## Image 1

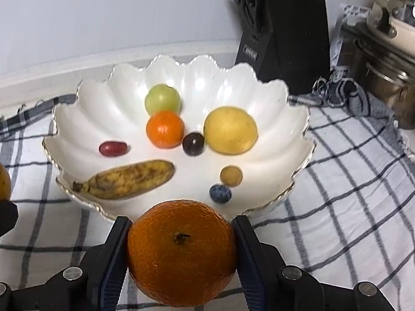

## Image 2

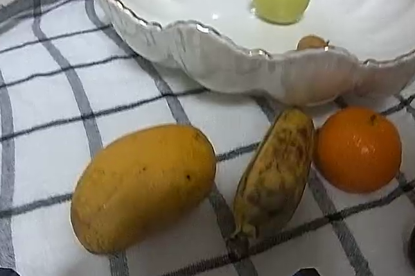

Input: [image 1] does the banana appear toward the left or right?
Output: left
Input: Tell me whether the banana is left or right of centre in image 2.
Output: right
